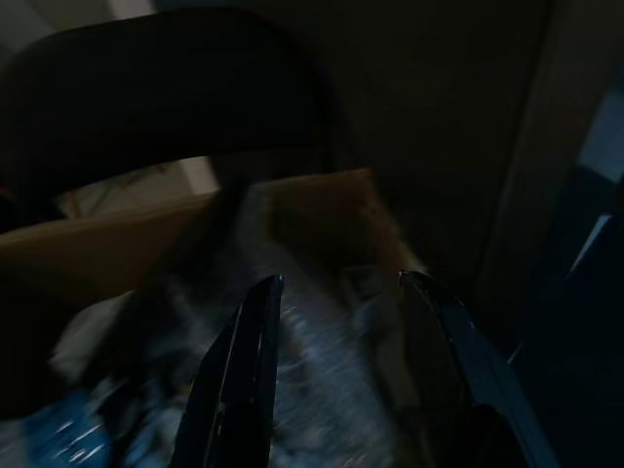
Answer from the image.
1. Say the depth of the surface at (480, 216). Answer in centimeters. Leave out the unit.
46.1
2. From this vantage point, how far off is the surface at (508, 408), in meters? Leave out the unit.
0.066
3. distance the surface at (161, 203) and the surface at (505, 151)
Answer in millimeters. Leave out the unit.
357
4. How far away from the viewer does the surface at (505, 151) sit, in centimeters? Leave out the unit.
39.0
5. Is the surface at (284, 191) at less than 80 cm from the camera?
Yes
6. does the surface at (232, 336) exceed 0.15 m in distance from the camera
No
